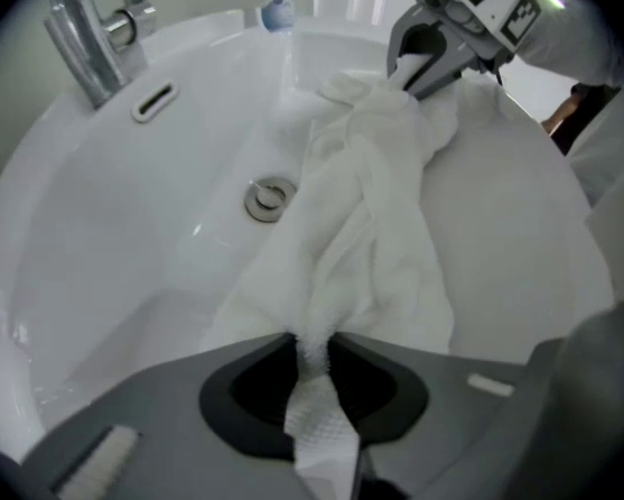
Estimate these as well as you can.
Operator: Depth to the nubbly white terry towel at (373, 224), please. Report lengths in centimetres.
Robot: 13.3 centimetres
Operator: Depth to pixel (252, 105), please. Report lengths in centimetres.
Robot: 18.7 centimetres
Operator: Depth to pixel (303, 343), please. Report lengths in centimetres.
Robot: 10.2 centimetres
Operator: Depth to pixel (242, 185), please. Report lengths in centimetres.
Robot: 18.3 centimetres
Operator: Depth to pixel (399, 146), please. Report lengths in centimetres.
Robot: 15.8 centimetres
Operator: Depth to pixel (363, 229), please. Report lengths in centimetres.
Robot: 13.2 centimetres
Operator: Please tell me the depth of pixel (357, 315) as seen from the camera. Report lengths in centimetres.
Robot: 11.3 centimetres
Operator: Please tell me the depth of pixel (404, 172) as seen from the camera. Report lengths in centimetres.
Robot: 15.4 centimetres
